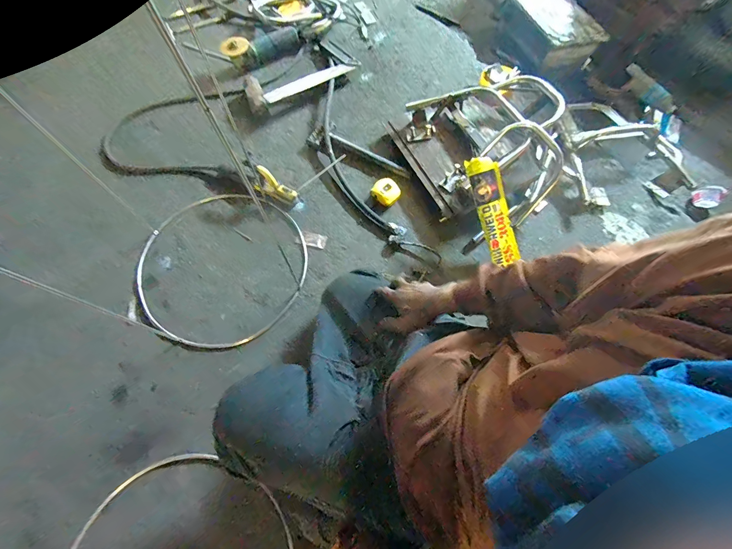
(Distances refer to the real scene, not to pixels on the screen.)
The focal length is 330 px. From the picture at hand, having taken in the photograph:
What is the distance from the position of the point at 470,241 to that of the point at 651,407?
768 millimetres

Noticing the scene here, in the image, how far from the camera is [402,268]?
0.858 metres

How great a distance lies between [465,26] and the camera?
142.0cm

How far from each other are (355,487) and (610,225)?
3.068 ft

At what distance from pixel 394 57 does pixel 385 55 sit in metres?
0.033

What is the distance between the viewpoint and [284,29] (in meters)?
1.127

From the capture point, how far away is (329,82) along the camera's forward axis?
1.069 m

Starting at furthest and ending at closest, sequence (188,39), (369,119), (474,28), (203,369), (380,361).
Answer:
(474,28), (188,39), (369,119), (203,369), (380,361)

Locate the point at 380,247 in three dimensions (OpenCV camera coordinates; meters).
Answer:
(0.037, -0.071, 0.880)

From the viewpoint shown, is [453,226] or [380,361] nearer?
[380,361]

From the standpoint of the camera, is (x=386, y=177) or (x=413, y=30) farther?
(x=413, y=30)

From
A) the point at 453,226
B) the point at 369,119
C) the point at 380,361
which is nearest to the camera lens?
the point at 380,361

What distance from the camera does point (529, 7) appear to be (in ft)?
3.678

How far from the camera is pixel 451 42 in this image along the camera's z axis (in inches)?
48.23

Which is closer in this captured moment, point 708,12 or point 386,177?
point 386,177

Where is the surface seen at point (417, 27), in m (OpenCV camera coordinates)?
(0.195, -0.928, 1.255)

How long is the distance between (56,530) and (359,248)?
84.2 cm

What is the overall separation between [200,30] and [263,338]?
3.645 feet

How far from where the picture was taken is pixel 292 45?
3.692 ft

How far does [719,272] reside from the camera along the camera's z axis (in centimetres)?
16.5

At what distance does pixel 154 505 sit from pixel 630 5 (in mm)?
2022

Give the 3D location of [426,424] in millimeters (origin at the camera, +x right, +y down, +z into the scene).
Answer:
(68, 169, 376)

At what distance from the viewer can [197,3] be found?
4.118 feet
